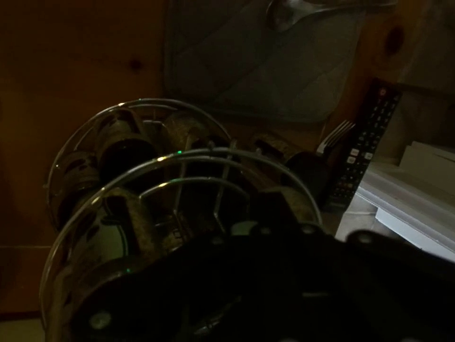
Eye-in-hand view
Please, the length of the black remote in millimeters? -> About 167 millimetres.
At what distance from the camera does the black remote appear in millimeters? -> About 397 millimetres.
